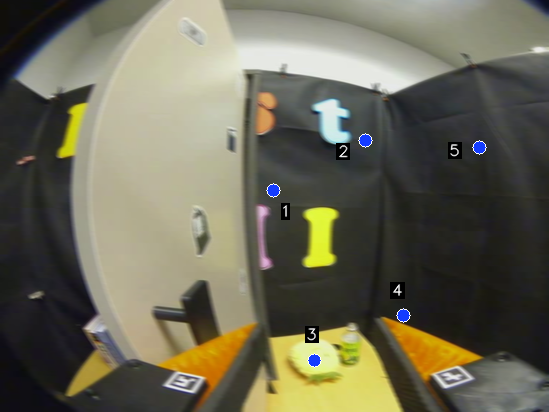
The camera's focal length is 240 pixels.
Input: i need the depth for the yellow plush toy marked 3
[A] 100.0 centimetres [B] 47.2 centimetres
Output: [B]
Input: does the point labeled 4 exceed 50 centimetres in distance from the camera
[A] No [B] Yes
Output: [B]
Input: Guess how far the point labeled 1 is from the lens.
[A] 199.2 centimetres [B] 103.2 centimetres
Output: [B]
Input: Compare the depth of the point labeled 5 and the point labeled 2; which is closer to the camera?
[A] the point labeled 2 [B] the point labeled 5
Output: [B]
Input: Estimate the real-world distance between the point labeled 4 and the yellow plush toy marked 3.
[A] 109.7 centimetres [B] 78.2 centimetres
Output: [B]
